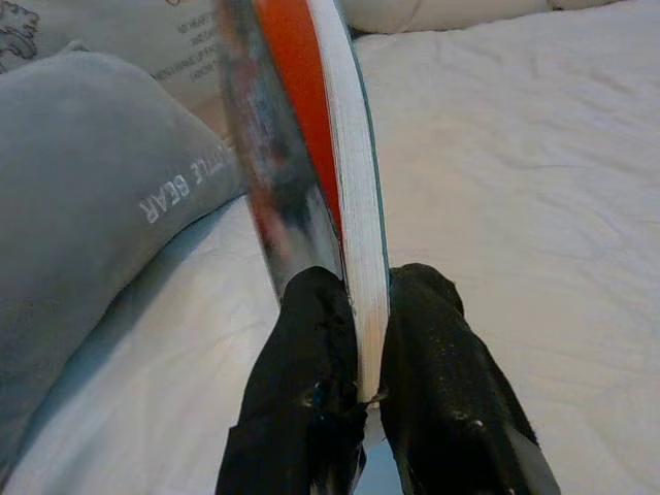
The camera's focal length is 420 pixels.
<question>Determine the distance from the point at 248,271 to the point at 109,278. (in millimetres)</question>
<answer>120</answer>
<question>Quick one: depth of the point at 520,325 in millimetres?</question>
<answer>299</answer>
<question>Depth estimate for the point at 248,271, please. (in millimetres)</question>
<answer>411</answer>
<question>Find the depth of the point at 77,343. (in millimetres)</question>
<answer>334</answer>
